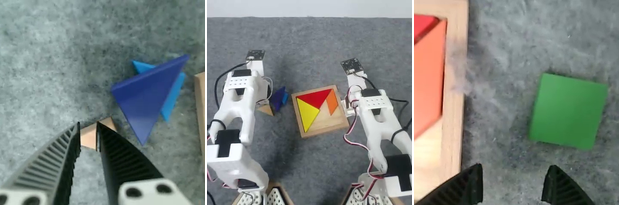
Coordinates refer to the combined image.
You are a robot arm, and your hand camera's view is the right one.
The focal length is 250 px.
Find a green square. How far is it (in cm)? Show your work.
Location: (569, 110)
Edges: (534, 105), (601, 118)
Apparent size = sqrt((601 - 534)^2 + (118 - 105)^2) = 68 px
Actual size ≈ 3.8 cm
Distance from the camera = focal length * actual size / apparent size = 250 * 3.8 / 68 = 14.0 cm
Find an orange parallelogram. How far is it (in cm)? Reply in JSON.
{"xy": [415, 94], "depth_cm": 13.9}
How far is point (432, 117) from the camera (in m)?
0.141
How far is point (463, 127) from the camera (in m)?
0.149
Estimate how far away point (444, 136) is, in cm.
14.3
